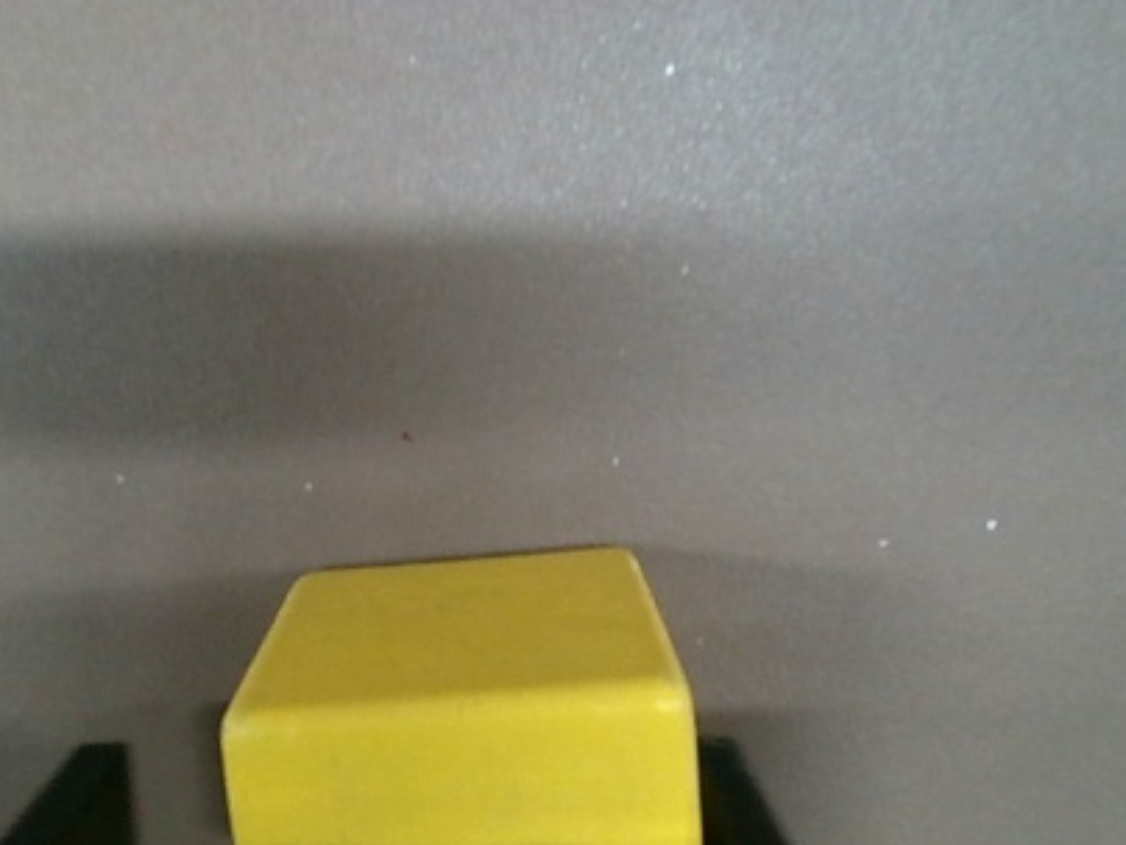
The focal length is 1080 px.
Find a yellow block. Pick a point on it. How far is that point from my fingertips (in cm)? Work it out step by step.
Where the fingertips would meet: at (409, 785), depth ≈ 16.4 cm
Yellow block: at (458, 737), depth ≈ 11.2 cm
Forward = object depth − fingertip depth = 11.2 − 16.4 = -5.2 cm
Right of the fingertips ≈ 0.9 cm
Down from the fingertips ≈ -2.4 cm
Distance = √(forward² + right² + down²) = √((-5.2)² + 0.9² + (-2.4)²) = 5.8 cm
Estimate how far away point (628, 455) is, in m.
0.154
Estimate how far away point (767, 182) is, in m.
0.148
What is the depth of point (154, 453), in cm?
15.4
